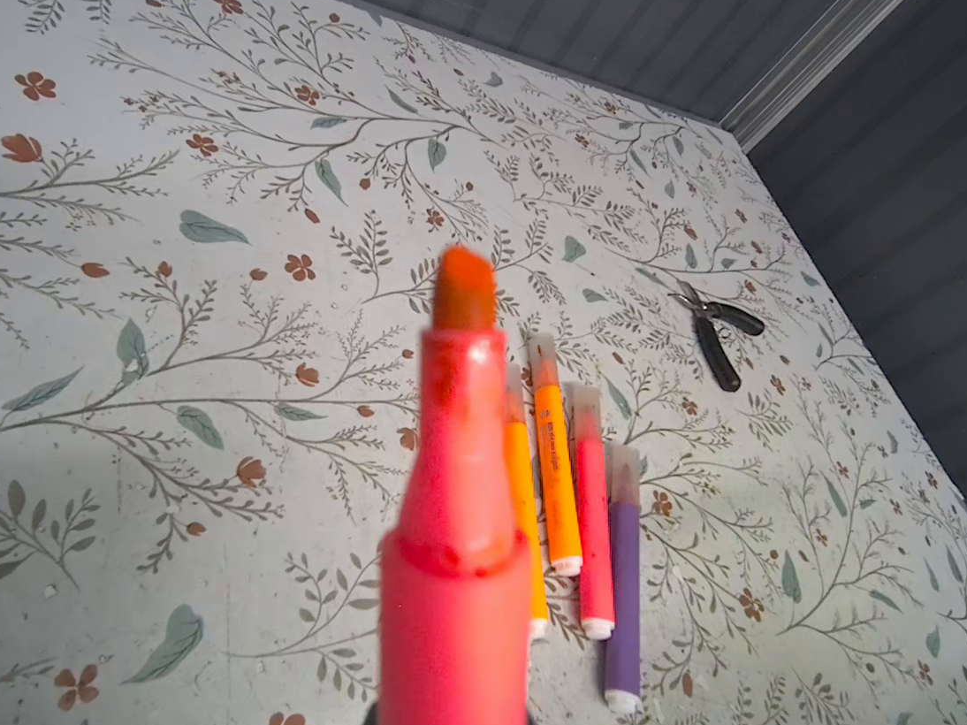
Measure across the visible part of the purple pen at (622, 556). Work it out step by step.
True span ≈ 13.4 cm
Opposite edges: (622, 444), (622, 714)
Span in pixels = 714 − 444 = 270 px
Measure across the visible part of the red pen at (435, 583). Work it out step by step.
True span ≈ 1.4 cm
Opposite edges: (381, 582), (530, 587)
Span in pixels = √((530 − 381)² + (587 − 582)²) = 149 px
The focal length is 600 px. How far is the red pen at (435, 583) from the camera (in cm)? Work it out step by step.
Distance = focal length × true span / span in pixels = 600 × 1.4 / 149 = 5.6 cm
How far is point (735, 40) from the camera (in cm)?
66.4
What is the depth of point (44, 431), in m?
0.215
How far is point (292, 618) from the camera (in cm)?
22.6
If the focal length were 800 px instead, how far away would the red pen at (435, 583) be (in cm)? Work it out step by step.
Distance = focal length × true span / span in pixels = 800 × 1.4 / 149 = 7.5 cm
